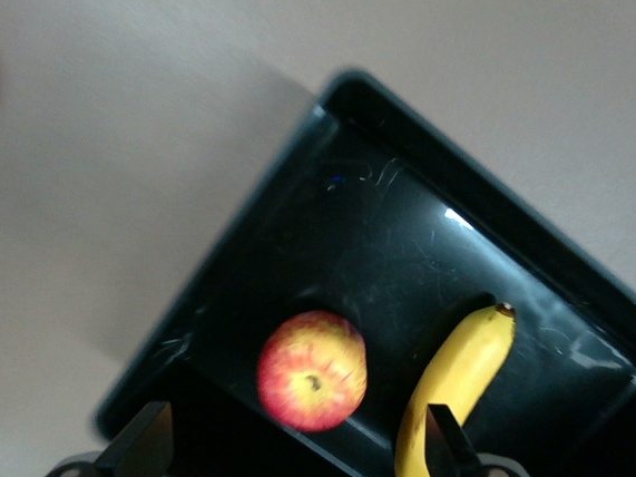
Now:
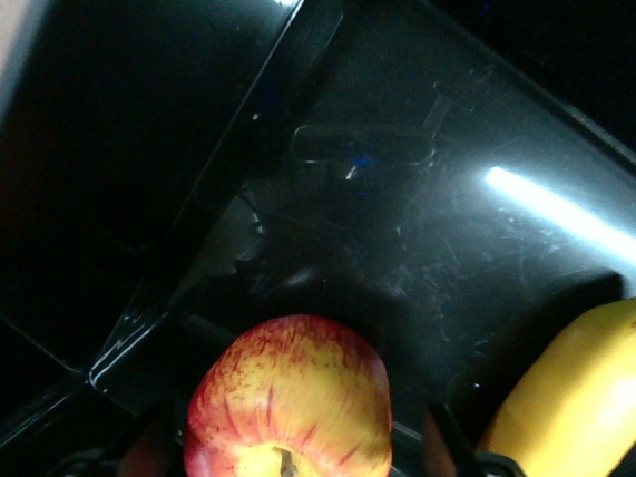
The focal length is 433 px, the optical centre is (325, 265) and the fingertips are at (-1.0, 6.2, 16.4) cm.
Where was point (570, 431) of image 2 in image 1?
[457, 373]
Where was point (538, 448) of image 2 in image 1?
[442, 383]
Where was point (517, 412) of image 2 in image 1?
[433, 366]
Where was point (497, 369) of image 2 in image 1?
[425, 345]
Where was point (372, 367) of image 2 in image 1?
[357, 337]
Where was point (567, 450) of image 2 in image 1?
[456, 383]
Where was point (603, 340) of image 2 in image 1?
[474, 326]
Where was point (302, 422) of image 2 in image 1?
[325, 359]
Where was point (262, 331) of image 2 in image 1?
[300, 318]
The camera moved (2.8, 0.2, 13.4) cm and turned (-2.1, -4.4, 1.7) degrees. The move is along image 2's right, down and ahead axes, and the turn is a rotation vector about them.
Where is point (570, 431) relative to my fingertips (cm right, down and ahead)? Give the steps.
Match in image 1: (457, 373)
Lens distortion: small
Without the rotation = (457, 373) rotated by (2.1, 4.4, -1.7) degrees = (496, 354)
Parallax in y = 354 - 431 = -77 px
Pixels from centre = 354 - 265 = 89 px
Depth = (focal length * move down - pixels from centre * move ahead) / parallax = (433 * 0.2 - 89 * 13.4) / (-77) = (86.6 - 1192.6) / (-77) = -1106 / (-77) = 14.4 cm
Right of the camera ≈ 8.3 cm
Down from the camera ≈ 5.6 cm
Offset = (right, down, depth) - fingertips = (8.3, 5.6, 14.4) - (-1.0, 6.2, 16.4) = (9.3, -0.6, -2.0) cm
If I closed now, would that point be between the fingertips? no
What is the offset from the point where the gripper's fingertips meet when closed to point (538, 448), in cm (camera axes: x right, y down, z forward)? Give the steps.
Match in image 1: (442, 383)
Lens distortion: small
Without the rotation = (442, 383) rotated by (2.1, 4.4, -1.7) degrees = (481, 365)
Parallax in y = 365 - 448 = -83 px
Pixels from centre = 365 - 265 = 100 px
Depth = (focal length * move down - pixels from centre * move ahead) / parallax = (433 * 0.2 - 100 * 13.4) / (-83) = (86.6 - 1340) / (-83) = -1253.4 / (-83) = 15.1 cm
Right of the camera = (x - centre x) * depth / focal length = (538 - 325) * 15.1 / 433 = 7.4 cm
Down from the camera = (y - centre y) * depth / focal length = (448 - 265) * 15.1 / 433 = 6.4 cm
Offset = (right, down, depth) - fingertips = (7.4, 6.4, 15.1) - (-1.0, 6.2, 16.4) = (8.4, 0.2, -1.3) cm
If I closed now, would that point be between the fingertips? no
